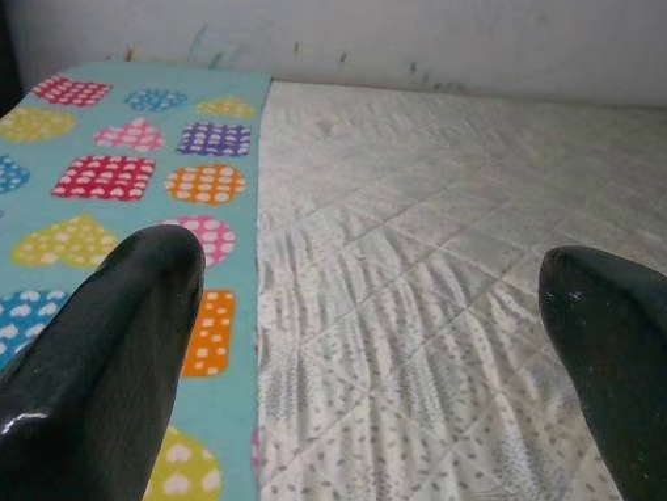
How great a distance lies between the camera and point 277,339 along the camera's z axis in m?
0.583

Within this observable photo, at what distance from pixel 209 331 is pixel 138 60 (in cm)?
91.5

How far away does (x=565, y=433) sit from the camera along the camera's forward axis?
1.689ft

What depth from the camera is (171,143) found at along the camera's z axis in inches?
36.82

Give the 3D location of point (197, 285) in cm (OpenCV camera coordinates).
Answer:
(-2.5, 0.6, 9.8)

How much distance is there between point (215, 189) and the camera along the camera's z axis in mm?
831

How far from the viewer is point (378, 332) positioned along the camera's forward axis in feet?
1.985

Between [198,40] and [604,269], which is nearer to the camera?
[604,269]

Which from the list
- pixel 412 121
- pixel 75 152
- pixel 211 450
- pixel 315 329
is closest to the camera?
pixel 211 450

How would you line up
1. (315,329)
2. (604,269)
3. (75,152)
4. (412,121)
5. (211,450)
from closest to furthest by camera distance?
1. (604,269)
2. (211,450)
3. (315,329)
4. (75,152)
5. (412,121)

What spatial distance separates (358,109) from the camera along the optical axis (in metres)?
1.182

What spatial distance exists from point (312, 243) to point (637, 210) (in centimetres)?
59.3

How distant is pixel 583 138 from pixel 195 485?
1101mm

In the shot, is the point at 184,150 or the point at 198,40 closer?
the point at 184,150

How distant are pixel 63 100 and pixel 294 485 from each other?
2.926 feet

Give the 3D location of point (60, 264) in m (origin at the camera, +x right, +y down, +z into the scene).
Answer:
(-0.331, 0.016, 0.652)

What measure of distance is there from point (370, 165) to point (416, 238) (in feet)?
0.754

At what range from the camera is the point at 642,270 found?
82mm

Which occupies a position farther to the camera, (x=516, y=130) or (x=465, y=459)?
(x=516, y=130)

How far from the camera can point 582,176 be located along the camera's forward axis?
1.014 metres

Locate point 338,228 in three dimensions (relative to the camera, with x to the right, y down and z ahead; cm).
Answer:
(0.8, -3.2, 77.4)

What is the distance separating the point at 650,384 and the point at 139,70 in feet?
4.269

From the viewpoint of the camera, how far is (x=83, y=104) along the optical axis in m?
1.016
